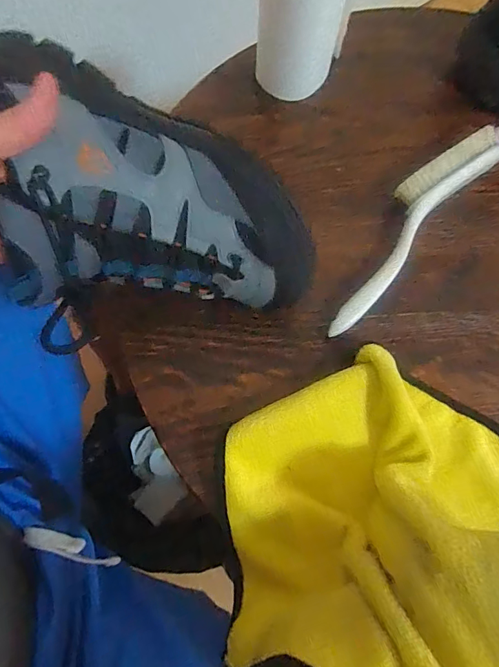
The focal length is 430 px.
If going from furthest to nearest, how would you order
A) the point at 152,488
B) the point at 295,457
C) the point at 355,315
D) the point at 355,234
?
the point at 152,488
the point at 355,234
the point at 355,315
the point at 295,457

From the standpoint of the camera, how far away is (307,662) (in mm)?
216

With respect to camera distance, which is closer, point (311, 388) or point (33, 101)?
point (33, 101)

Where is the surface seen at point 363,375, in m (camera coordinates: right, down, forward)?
(0.086, 0.031, 0.324)

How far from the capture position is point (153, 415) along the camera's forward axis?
1.120ft

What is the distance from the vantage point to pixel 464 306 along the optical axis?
0.373 m

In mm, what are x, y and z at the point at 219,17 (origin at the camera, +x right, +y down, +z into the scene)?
(-72, -743, 986)

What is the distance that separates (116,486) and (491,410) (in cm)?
57.3

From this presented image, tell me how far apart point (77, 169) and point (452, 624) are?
0.307 m

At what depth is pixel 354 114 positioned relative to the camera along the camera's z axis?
428mm

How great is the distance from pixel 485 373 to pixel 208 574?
441mm

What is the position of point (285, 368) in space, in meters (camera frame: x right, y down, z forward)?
(0.029, 0.028, 0.354)

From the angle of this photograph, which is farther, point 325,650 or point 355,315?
point 355,315

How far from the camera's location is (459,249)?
0.384 m

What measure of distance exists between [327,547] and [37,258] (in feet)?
0.865

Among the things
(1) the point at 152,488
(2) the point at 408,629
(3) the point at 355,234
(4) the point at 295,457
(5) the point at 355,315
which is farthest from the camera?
(1) the point at 152,488

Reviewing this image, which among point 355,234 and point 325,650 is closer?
point 325,650

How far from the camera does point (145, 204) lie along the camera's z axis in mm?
262

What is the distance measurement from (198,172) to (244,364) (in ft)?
0.512

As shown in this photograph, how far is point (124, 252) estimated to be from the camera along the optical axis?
27.2cm

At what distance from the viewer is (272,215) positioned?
0.282 metres

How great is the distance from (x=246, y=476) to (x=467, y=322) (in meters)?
0.227

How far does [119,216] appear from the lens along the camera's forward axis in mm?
260
